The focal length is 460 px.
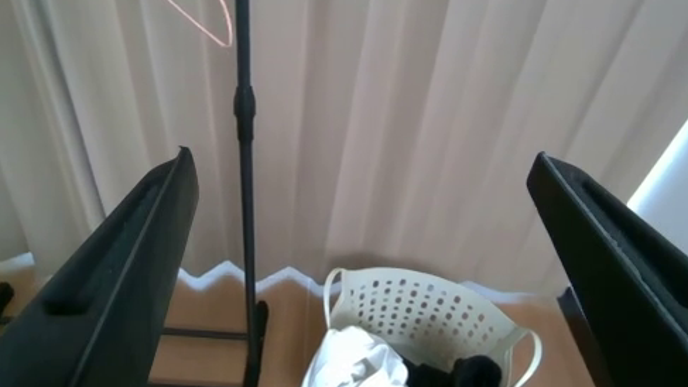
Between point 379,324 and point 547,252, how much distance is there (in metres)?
0.56

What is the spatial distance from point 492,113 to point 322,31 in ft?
1.41

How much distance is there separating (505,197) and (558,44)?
0.43 m

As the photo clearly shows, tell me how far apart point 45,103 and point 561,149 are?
1200 mm

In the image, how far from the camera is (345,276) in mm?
1077

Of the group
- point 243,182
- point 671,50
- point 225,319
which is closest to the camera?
point 243,182

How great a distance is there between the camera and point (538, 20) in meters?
0.91

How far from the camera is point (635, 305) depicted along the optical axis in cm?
12.7

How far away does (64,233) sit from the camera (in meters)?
1.30

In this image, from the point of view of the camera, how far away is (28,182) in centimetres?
115.2

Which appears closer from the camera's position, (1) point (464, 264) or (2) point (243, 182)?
(2) point (243, 182)

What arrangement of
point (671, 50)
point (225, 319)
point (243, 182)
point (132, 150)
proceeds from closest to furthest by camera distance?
1. point (243, 182)
2. point (671, 50)
3. point (132, 150)
4. point (225, 319)

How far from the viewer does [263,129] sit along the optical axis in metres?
1.08

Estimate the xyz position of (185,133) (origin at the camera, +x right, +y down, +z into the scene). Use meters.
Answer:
(-0.380, -0.143, 1.090)

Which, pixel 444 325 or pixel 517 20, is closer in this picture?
pixel 517 20

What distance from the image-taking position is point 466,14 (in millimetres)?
905

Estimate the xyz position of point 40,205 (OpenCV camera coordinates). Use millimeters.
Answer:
(-819, 33, 1204)

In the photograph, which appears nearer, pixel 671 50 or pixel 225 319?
pixel 671 50

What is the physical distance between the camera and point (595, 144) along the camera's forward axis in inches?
44.04

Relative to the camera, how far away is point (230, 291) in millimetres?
1435

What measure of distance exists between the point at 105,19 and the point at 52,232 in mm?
685

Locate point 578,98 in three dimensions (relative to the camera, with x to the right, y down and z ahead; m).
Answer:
(0.525, -0.213, 1.033)

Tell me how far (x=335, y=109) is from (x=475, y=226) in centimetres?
55.2
